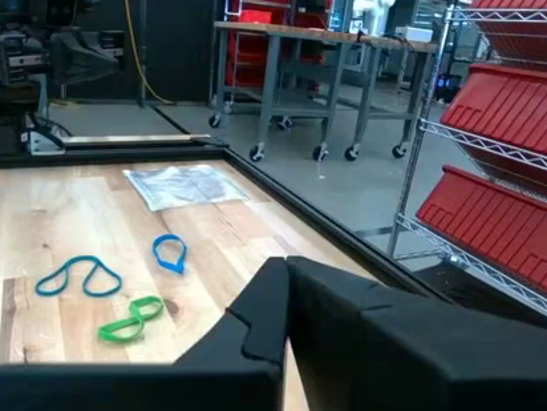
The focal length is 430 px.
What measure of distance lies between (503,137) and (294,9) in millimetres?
3904

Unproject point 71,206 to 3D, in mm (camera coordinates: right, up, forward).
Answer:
(-263, -2, 537)

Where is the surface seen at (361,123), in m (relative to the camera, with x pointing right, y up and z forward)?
(0.720, 0.683, 3.609)

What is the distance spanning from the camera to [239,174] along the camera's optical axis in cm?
73.3

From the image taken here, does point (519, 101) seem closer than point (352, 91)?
Yes

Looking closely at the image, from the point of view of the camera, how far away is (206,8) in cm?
444.3

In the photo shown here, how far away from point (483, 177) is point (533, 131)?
31.3 cm

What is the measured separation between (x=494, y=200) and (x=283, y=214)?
3.220 feet

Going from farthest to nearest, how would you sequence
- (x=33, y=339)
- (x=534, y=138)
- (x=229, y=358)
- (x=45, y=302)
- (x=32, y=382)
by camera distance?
(x=534, y=138) > (x=45, y=302) > (x=33, y=339) > (x=229, y=358) > (x=32, y=382)

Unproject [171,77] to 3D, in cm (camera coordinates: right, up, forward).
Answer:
(-109.7, 136.7, 451.7)

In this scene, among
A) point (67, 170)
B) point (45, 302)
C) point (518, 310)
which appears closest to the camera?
point (45, 302)

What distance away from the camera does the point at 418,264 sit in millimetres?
1832

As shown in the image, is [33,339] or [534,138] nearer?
[33,339]

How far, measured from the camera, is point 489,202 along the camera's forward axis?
4.414ft

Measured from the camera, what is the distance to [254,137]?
12.584 ft

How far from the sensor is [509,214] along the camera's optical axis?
1.290 meters

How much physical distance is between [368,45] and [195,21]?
2015 millimetres

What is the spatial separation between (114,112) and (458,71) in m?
4.913

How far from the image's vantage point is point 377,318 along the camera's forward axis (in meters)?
0.062

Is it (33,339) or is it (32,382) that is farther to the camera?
(33,339)

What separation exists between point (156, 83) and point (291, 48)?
1.505m

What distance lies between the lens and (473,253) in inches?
52.96

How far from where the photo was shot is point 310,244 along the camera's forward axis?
53.1 centimetres
